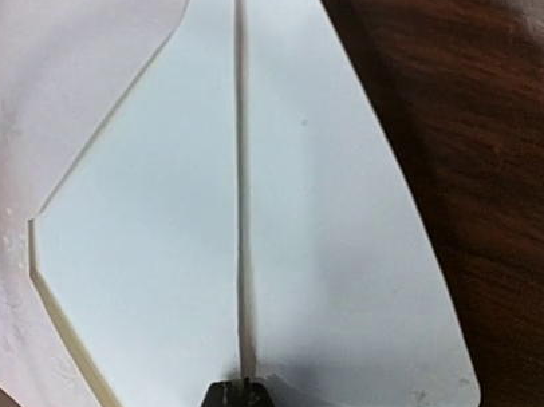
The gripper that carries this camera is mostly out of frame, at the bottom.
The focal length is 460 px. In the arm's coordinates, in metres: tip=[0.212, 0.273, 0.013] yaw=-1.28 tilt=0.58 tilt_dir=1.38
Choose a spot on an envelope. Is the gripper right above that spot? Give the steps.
Envelope: at (182, 208)
Where the gripper would land: (241, 399)
Offset right in the picture ~ -0.011 m
Offset up in the picture ~ 0.046 m
Picture right, in the arm's axes = (cos(yaw), sin(yaw)) = (cos(-1.28), sin(-1.28)) = (0.287, -0.958)
Picture up, in the arm's axes = (-sin(yaw), cos(yaw)) = (0.958, 0.287)
Move = offset right * picture right + offset up * picture up = -0.011 * (0.287, -0.958) + 0.046 * (0.958, 0.287) = (0.041, 0.024) m
Target = tip + move = (0.212, 0.273) + (0.041, 0.024) = (0.253, 0.297) m
Length of the move = sqrt(0.041**2 + 0.024**2) = 0.048 m
Lined up (within 0.02 m)? 0.048 >= 0.02, so no
